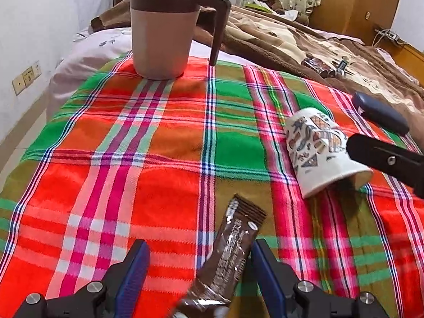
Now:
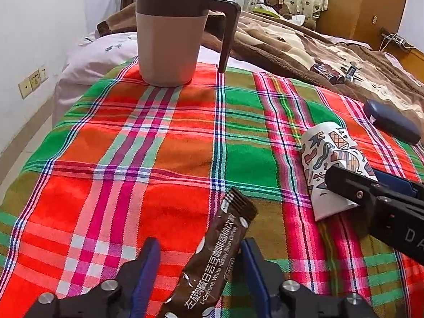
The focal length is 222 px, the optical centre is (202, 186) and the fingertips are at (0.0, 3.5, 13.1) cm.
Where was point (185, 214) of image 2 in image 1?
[177, 194]
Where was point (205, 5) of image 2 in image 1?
[197, 1]
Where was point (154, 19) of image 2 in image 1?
[147, 15]
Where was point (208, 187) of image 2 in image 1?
[198, 171]
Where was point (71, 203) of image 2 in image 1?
[69, 186]
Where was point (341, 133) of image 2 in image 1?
[322, 117]
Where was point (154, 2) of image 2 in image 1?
out of view
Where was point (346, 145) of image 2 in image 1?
[327, 127]
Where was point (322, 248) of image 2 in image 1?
[309, 226]
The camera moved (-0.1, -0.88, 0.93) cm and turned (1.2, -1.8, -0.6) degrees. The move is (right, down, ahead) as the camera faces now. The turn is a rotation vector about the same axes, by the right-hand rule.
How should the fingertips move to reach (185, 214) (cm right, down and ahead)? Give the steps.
Match in image 1: (177, 194)
Lens distortion: small
Without the rotation = (177, 194) rotated by (-1.2, 1.8, 0.6) degrees = (184, 198)
Shift in y = 198 − 214 = -16 px
Pixels from centre = 198 − 186 = 12 px
Depth = (focal length × move down − pixels from centre × move ahead) ÷ shift = (222 × (-0.88) − 12 × 0.93) ÷ (-16) = (-195.36 − 11.16) ÷ (-16) = -206.52 ÷ (-16) = 12.9 cm
Right of the camera = (x − centre x) × depth ÷ focal length = (185 − 202) × 12.9 ÷ 222 = -1.0 cm
Down from the camera = (y − centre y) × depth ÷ focal length = (214 − 186) × 12.9 ÷ 222 = 1.6 cm
From the fingertips = (right, down, depth) − fingertips = (-1.0, 1.6, 12.9) − (0.0, 3.5, 13.1) = (-1.0, -1.9, -0.2) cm
Between the fingers? no
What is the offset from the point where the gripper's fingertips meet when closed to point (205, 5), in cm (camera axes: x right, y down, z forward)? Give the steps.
Match in image 1: (197, 1)
Lens distortion: too large to triangulate
Depth by eye ≈ 16.9 cm
Right of the camera ≈ 0.3 cm
Down from the camera ≈ -18.3 cm
From the fingertips = (right, down, depth) − fingertips = (0.3, -18.3, 16.9) − (0.0, 3.5, 13.1) = (0.3, -21.8, 3.8) cm
Between the fingers? no
